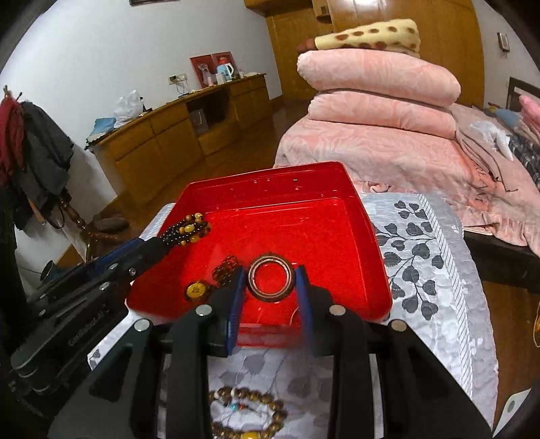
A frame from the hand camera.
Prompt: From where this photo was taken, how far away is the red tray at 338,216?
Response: 29.6 cm

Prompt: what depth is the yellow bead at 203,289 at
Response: 23.1 cm

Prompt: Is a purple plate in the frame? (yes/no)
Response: no

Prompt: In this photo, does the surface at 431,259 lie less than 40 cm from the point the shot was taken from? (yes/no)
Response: yes

